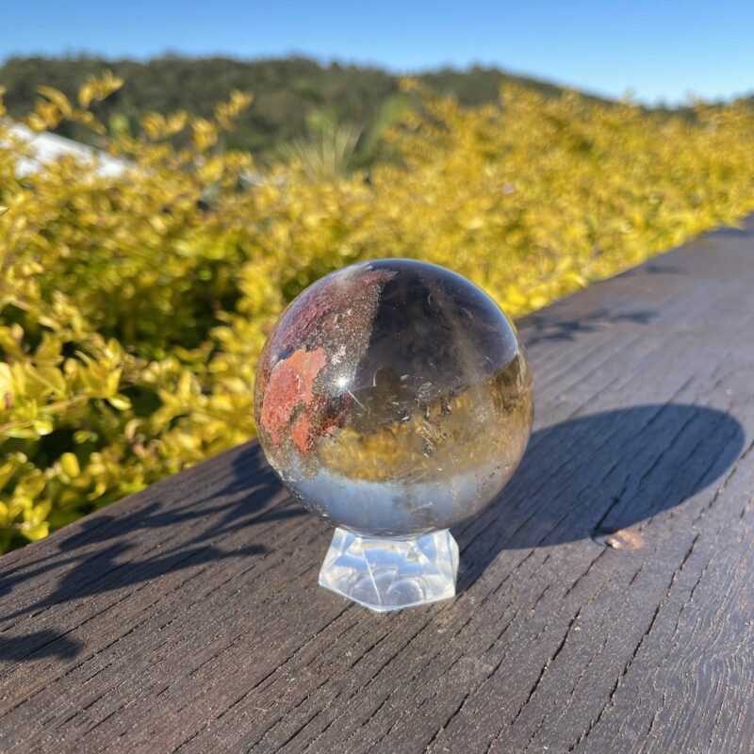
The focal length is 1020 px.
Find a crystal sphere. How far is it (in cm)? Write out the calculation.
Position in the image: (394, 399)
Edges: (320, 280), (466, 517)
Apparent size = √((466 - 320)² + (517 - 280)²) = 278 px
Physical size ≈ 6.5 cm
Depth = focal length · physical size / apparent size = 1020 · 6.5 / 278 = 23.8 cm
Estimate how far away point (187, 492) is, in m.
0.298
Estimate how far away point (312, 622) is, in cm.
24.8
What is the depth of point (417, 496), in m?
0.238
